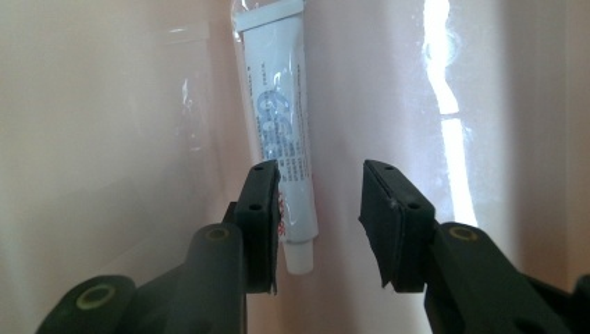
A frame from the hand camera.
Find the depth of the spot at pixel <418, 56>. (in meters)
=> The depth is 0.142 m.
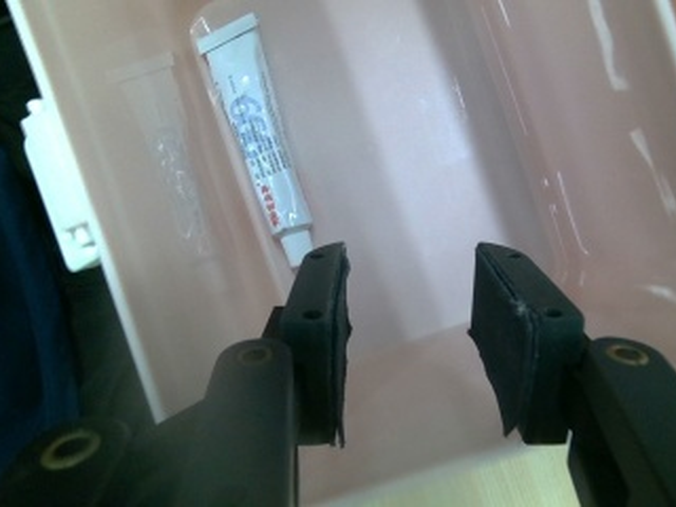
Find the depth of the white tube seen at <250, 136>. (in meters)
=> The depth is 0.244 m.
